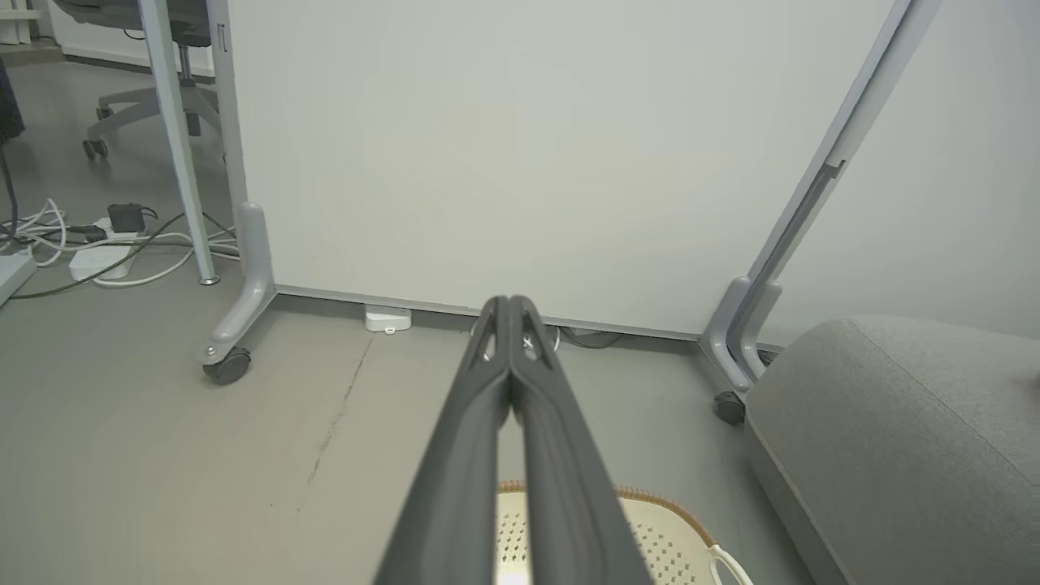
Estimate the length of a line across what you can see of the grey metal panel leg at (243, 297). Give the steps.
True size ≈ 23.1 cm
Endpoints: (229, 351), (264, 221)
Apparent size = √((264 − 229)² + (351 − 221)²) = 135 px
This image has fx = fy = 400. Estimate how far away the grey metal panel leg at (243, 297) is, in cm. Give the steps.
Depth = focal length × true size / apparent size = 400 × 23.1 / 135 = 68.4 cm
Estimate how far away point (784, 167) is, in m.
0.705
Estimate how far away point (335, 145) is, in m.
0.638
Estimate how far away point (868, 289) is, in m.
0.865
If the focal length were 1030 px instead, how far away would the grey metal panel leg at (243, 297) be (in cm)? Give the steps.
Depth = focal length × true size / apparent size = 1030 × 23.1 / 135 = 176.2 cm
